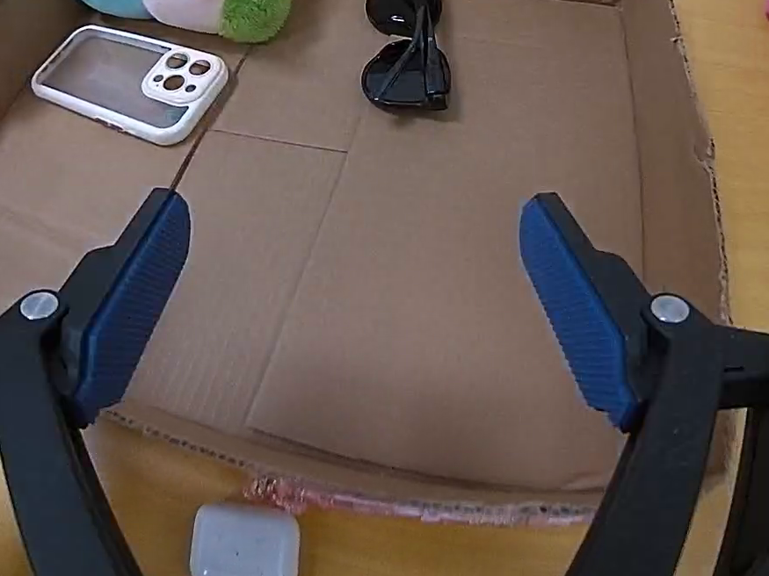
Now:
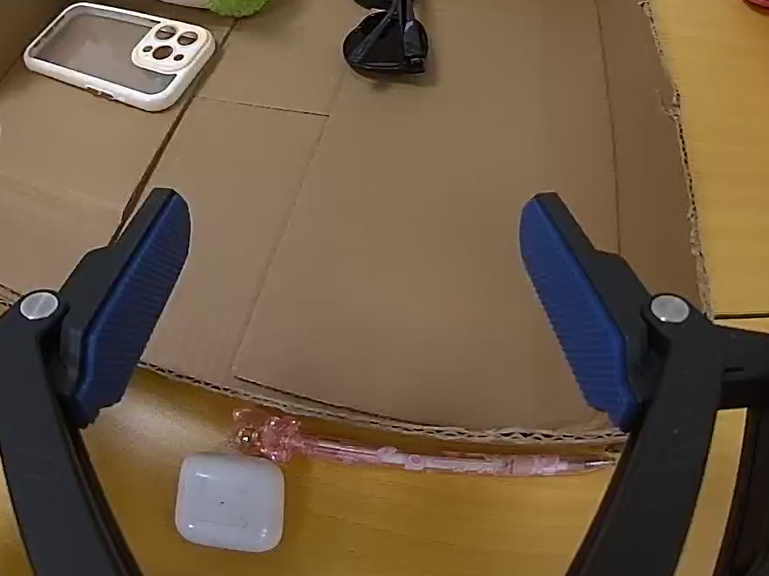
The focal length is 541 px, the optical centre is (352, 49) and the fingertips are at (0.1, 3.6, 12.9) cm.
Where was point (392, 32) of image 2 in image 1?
[413, 64]
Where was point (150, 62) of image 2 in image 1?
[161, 93]
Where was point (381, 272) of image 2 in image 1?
[400, 321]
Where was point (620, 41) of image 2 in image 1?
[648, 72]
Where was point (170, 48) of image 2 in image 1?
[181, 78]
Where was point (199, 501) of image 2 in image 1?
[214, 549]
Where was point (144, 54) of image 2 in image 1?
[155, 84]
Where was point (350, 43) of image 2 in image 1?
[369, 74]
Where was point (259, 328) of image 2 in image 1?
[275, 380]
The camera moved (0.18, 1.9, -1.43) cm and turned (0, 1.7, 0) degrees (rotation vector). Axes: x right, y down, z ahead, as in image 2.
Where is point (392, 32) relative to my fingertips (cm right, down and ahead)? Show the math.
In image 1: (413, 64)
Lens distortion: small
Corrected for the turn = (413, 64) rotated by (0, -1.7, 0) degrees = (397, 64)
Shift in y = 64 - 32 = 32 px
Pixels from centre = 64 - 49 = 15 px
Depth = (focal length * move down - pixels from centre * move ahead) / shift = (541 * 1.9 - 15 * (-1.43)) / 32 = (1027.9 - (-21.45)) / 32 = 1049.35 / 32 = 32.8 cm
Right of the camera = (x - centre x) * depth / focal length = (392 - 352) * 32.8 / 541 = 2.4 cm
Down from the camera = (y - centre y) * depth / focal length = (32 - 49) * 32.8 / 541 = -1.0 cm
Offset = (right, down, depth) - fingertips = (2.4, -1.0, 32.8) - (0.1, 3.6, 12.9) = (2.3, -4.6, 19.9) cm
Would the fingertips close on that exact spot? no
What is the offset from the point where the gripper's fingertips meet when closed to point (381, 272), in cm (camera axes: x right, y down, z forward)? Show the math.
In image 1: (400, 321)
Lens distortion: too large to triangulate
Estimated depth ≈ 23.5 cm
Right of the camera ≈ 1.4 cm
Down from the camera ≈ 10.3 cm
Offset = (right, down, depth) - fingertips = (1.4, 10.3, 23.5) - (0.1, 3.6, 12.9) = (1.3, 6.7, 10.6) cm
Would the fingertips close on that exact spot? no
